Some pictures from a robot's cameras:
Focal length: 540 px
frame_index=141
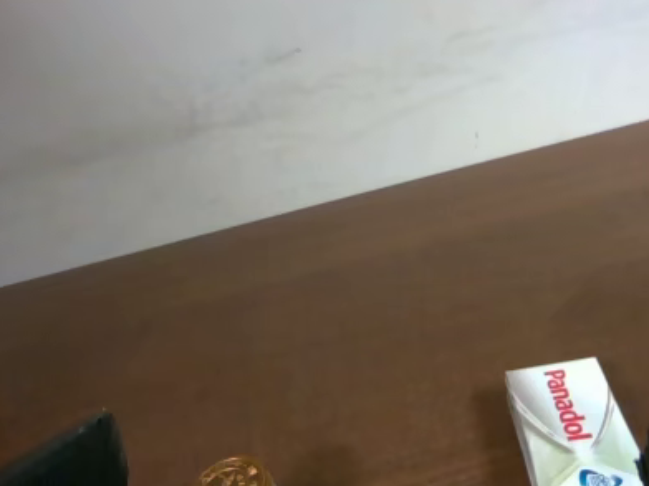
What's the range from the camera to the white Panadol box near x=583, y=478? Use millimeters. About 219 mm.
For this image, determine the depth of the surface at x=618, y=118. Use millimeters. Roughly 589 mm.
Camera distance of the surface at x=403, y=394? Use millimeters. Around 338 mm.
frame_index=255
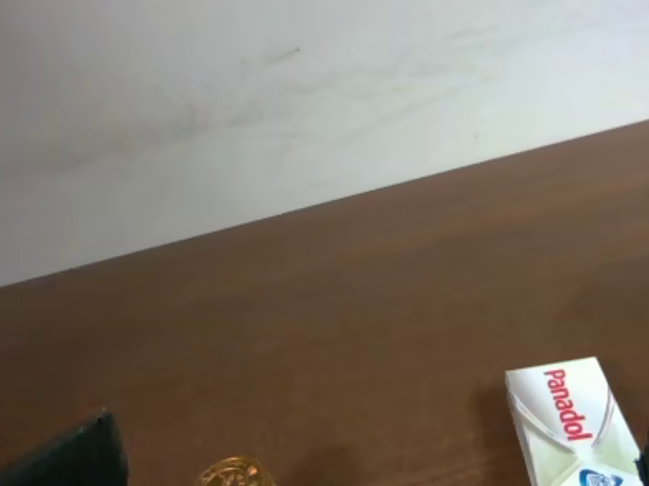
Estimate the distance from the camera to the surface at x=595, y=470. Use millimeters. Depth: 221 mm.
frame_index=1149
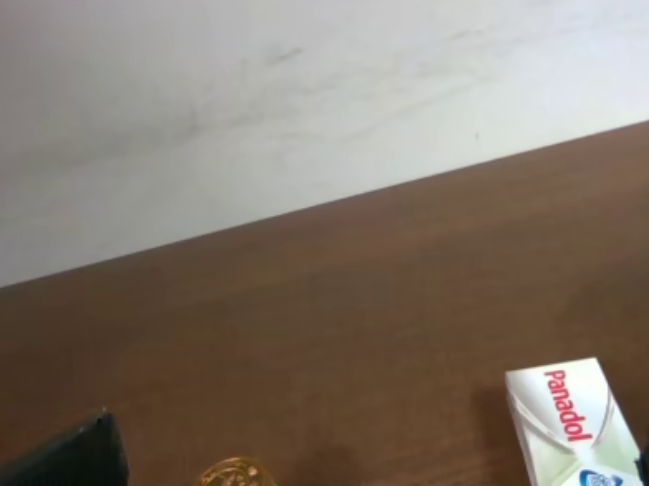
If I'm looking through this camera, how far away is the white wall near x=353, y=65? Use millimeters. That's 575 mm.
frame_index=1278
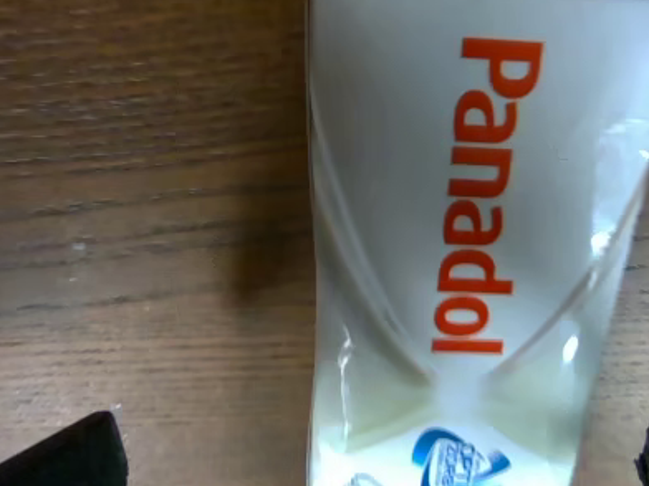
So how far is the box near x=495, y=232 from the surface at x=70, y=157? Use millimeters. Somewhere around 83 mm.
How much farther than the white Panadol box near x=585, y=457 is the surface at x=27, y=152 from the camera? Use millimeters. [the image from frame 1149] It's 405 mm deeper.
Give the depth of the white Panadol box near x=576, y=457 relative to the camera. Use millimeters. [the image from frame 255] 229 mm.
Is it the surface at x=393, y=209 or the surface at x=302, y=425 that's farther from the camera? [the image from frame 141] The farther one is the surface at x=393, y=209.
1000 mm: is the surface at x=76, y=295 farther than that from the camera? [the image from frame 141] no
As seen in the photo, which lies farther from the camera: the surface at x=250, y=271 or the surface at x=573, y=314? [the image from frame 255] The farther one is the surface at x=250, y=271.
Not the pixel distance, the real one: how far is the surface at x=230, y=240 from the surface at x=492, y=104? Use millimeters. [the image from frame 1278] The distance is about 62 mm.
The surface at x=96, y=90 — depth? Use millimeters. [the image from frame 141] The surface at x=96, y=90 sits about 599 mm away.
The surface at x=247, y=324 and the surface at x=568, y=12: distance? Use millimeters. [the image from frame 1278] I get 86 mm.
